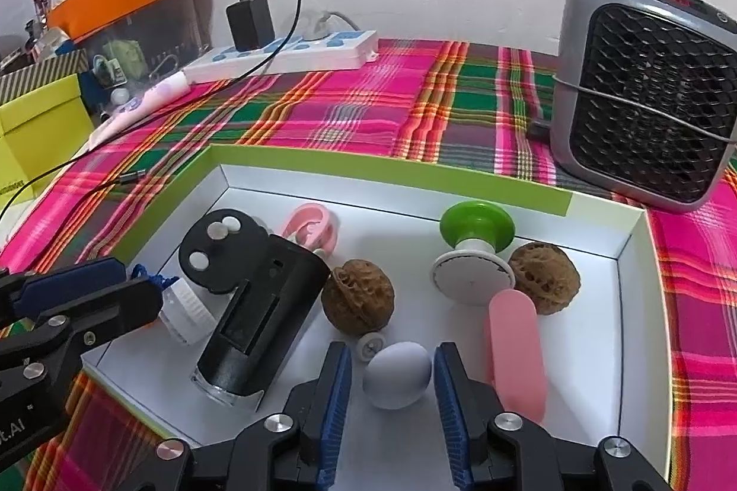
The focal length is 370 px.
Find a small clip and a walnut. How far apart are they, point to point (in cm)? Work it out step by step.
Small clip: pixel (312, 226), depth ≈ 16.7 cm
Walnut: pixel (359, 297), depth ≈ 13.3 cm
Offset in the image plane ≈ 3.9 cm
Depth offset = 16.7 - 13.3 = 3.4 cm
Straight-line distance = √(offset in the image plane² + depth offset²) = √(3.9² + 3.4²) = 5.2 cm
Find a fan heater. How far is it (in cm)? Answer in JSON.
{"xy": [650, 93], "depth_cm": 13.5}
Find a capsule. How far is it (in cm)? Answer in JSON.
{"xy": [516, 353], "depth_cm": 11.2}
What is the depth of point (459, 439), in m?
0.074
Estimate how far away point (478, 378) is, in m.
0.131
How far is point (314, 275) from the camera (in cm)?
13.2
